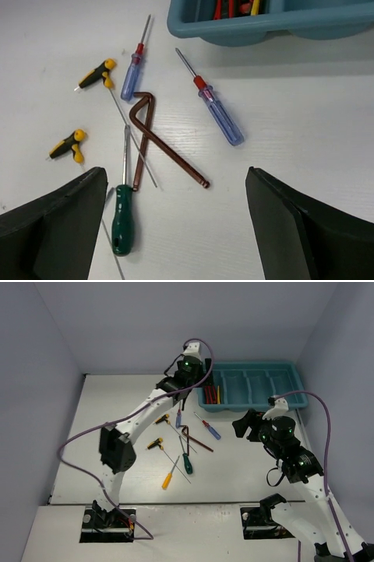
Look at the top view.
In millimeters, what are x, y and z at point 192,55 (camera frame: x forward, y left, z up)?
(487, -8, 136)

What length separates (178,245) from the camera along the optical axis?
410 millimetres

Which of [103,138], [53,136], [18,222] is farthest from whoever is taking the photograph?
[53,136]

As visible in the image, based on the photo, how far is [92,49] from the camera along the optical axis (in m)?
0.572

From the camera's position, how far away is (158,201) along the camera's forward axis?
1.436ft

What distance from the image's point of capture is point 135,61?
19.90 inches

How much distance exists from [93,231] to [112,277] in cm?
34.6

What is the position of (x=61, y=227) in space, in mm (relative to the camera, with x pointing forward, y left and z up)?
(94, 39, -27)

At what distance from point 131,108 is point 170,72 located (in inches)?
3.42

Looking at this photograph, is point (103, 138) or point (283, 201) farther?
point (103, 138)

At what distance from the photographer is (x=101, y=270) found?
44.0 centimetres

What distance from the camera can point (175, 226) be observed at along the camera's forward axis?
41.9cm

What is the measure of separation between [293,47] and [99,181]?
37.6cm

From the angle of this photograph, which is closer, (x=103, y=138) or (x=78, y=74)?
(x=103, y=138)

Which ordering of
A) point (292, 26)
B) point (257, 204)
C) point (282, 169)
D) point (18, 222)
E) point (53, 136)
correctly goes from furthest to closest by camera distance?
1. point (53, 136)
2. point (282, 169)
3. point (292, 26)
4. point (257, 204)
5. point (18, 222)

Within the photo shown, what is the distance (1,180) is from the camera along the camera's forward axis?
563 mm

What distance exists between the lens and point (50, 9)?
655 mm

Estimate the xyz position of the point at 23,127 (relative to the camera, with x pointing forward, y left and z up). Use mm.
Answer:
(581, 317, 25)

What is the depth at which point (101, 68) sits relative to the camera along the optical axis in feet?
1.747

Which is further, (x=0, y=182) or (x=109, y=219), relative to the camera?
(x=0, y=182)

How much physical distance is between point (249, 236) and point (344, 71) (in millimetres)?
242

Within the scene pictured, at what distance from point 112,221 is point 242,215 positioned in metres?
0.180

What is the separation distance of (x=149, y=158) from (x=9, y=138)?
320 millimetres
